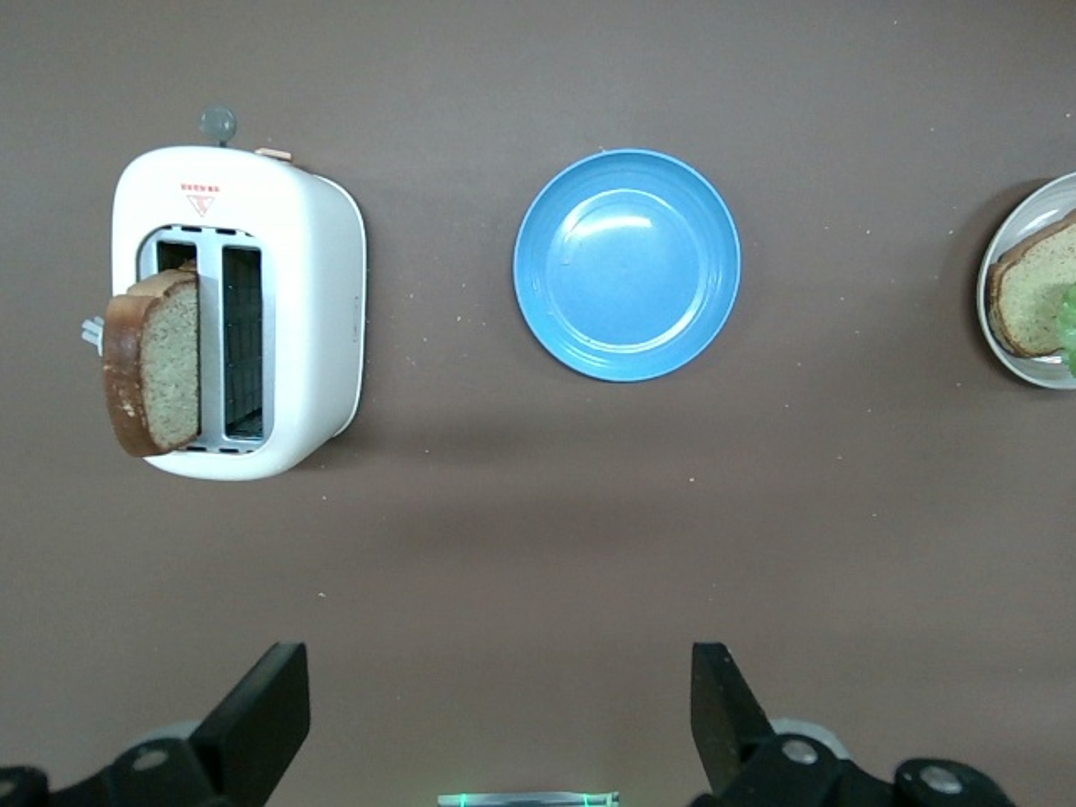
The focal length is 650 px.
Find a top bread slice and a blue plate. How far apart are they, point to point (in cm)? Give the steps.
Top bread slice: at (152, 320), depth: about 36.8 cm
Blue plate: at (626, 244), depth: about 58.0 cm
Offset across the image: about 31.2 cm
Depth offset = 58.0 - 36.8 = 21.2 cm
Total distance = sqrt(offset across the image^2 + depth offset^2) = sqrt(31.2^2 + 21.2^2) = 37.7 cm
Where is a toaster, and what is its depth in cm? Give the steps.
Location: (274, 234)
Opposite edges: (238, 150), (238, 479)
Size in pixels = 479 - 150 = 329 px
Real size: about 21.8 cm
Distance = focal length * real size / size in pixels = 650 * 21.8 / 329 = 43.1 cm
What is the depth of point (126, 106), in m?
0.545
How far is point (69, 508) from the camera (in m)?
0.615
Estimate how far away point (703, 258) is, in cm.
58.1
